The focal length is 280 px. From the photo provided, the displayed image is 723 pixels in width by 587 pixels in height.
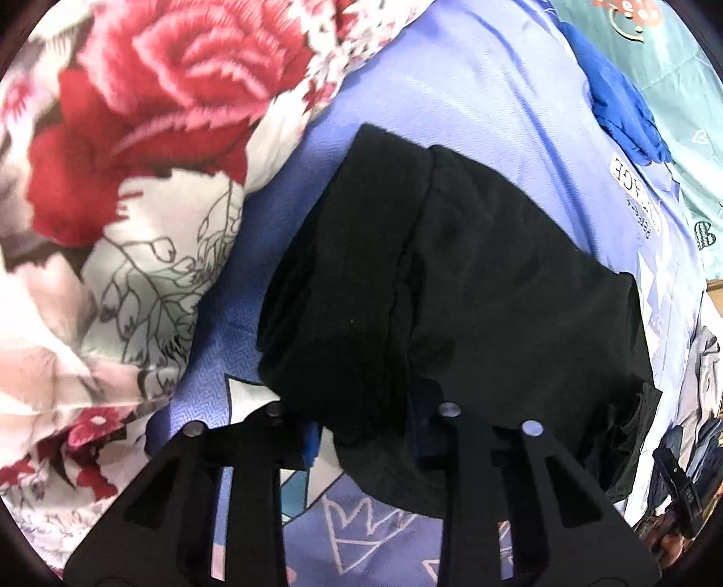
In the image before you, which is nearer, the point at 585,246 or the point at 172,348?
the point at 172,348

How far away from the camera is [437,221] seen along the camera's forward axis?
0.11 m

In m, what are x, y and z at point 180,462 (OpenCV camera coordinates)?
(-0.048, 0.047, 0.052)

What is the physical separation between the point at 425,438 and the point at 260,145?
10.0 centimetres

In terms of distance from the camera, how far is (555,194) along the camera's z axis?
18.9 centimetres

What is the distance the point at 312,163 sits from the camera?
135mm

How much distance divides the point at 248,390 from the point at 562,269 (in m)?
0.20

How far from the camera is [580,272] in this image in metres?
0.16

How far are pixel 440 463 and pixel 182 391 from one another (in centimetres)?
11.4

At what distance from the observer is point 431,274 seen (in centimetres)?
11.5

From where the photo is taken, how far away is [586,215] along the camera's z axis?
0.20 m

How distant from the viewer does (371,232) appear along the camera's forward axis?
0.329ft

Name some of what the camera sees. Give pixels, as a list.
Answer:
- floral quilt roll (113,203)

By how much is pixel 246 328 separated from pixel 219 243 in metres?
0.05

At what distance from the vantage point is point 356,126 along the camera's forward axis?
0.15 meters

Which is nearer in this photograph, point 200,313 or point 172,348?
point 172,348

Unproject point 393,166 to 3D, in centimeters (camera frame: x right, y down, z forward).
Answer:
(1.4, -5.2, 11.0)

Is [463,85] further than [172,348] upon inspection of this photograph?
Yes
